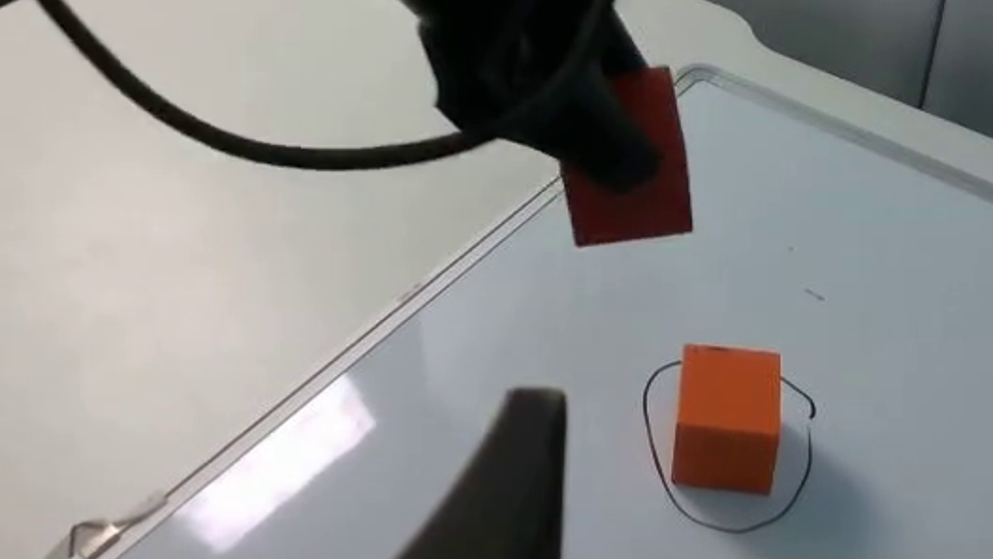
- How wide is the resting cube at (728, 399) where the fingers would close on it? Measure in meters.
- approximately 0.048 meters
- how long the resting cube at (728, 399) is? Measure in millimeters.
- approximately 68 millimeters
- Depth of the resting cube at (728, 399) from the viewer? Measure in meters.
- approximately 0.544 meters
